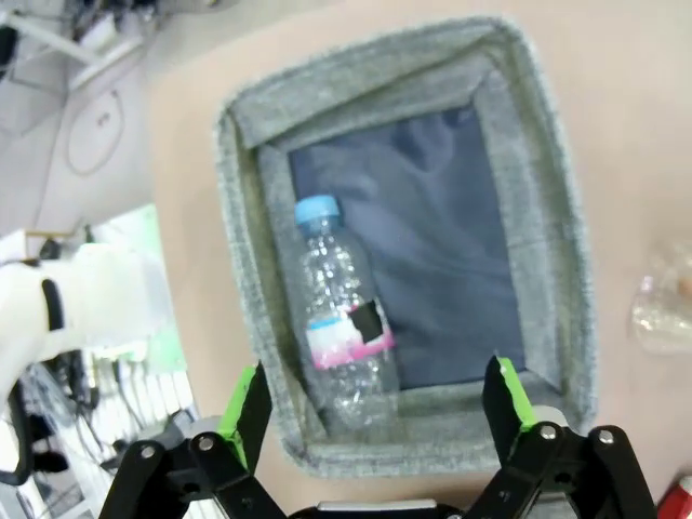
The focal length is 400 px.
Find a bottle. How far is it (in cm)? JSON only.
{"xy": [347, 329], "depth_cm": 26.5}
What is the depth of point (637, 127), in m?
0.258
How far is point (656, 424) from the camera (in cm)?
25.8
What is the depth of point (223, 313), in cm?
35.2
